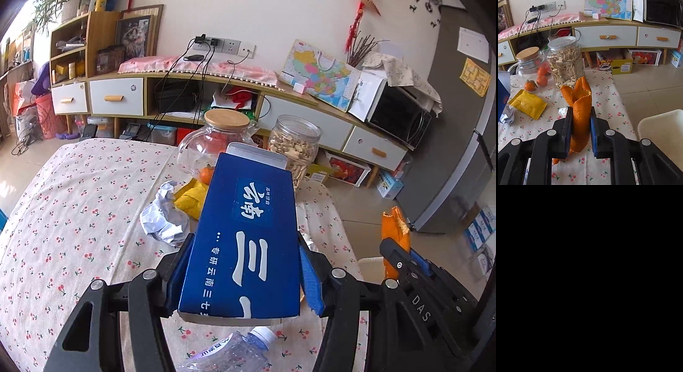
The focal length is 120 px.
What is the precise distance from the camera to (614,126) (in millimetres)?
279

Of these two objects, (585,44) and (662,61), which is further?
(662,61)

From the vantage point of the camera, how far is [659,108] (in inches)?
26.38

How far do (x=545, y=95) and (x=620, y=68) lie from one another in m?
0.685

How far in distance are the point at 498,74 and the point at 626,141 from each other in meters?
0.204

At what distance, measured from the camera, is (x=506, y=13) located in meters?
0.742

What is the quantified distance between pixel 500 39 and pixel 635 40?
1.173 metres

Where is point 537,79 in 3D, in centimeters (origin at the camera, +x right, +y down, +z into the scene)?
(-18.2, -4.2, 37.3)

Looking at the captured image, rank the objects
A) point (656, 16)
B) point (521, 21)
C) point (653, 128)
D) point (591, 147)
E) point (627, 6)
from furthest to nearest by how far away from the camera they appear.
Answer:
point (521, 21) → point (627, 6) → point (656, 16) → point (653, 128) → point (591, 147)

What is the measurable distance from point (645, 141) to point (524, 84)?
40.2 centimetres

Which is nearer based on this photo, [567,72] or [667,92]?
[567,72]

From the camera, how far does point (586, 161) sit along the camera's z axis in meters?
0.216

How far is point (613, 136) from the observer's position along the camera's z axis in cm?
7.8

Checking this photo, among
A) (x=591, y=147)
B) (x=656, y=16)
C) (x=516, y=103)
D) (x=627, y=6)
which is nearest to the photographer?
(x=591, y=147)

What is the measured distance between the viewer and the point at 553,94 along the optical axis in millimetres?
360

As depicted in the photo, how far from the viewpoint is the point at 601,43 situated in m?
0.827

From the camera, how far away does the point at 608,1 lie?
76.1 centimetres

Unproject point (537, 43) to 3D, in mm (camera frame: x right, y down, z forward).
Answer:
(-443, -410, 849)

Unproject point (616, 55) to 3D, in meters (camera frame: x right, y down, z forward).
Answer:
(0.240, -0.323, 0.997)

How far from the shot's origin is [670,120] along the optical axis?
0.355m

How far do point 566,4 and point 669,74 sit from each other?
1141mm

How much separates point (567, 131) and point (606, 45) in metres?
0.867

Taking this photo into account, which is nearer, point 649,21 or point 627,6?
point 649,21
